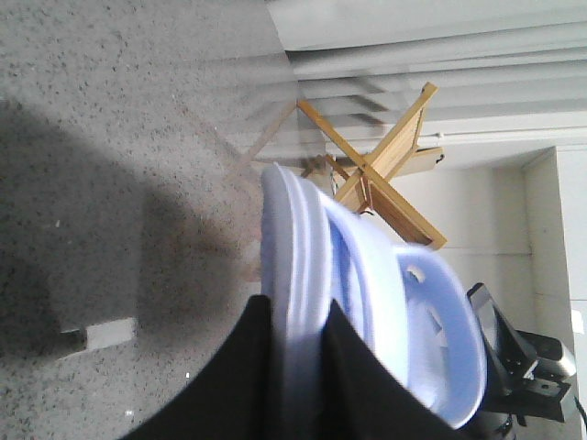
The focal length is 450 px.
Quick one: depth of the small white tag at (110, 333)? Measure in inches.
10.5 inches
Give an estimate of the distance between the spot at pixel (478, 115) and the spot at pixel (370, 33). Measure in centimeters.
58.7 centimeters
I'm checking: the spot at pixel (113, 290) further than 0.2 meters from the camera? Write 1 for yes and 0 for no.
1
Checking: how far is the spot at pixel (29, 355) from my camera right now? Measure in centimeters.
20.6 centimeters
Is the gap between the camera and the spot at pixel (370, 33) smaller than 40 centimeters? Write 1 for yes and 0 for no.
0
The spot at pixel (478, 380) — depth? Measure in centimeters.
22.2 centimeters
